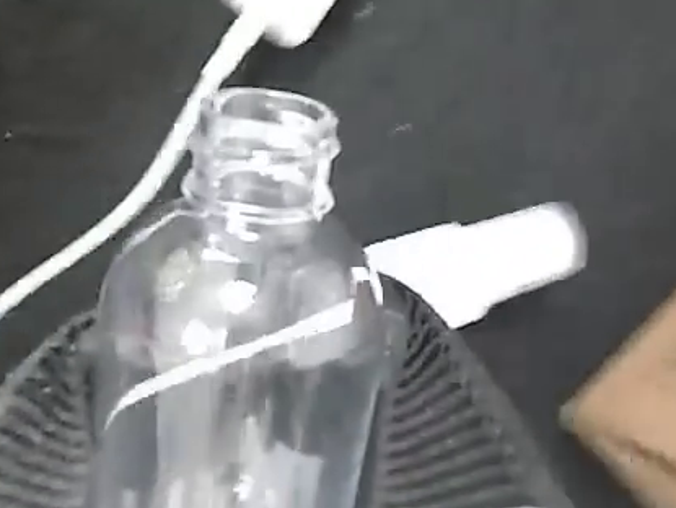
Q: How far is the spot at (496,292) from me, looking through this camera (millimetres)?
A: Roughly 159 millimetres.
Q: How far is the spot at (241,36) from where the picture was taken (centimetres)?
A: Roughly 14.8 centimetres.
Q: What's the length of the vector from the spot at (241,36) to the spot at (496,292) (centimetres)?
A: Roughly 7.5 centimetres.
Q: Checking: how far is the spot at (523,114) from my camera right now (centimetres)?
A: Roughly 16.9 centimetres.
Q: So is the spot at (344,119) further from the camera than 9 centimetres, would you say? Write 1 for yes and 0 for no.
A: 1
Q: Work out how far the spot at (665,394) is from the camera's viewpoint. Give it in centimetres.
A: Roughly 16.2 centimetres.
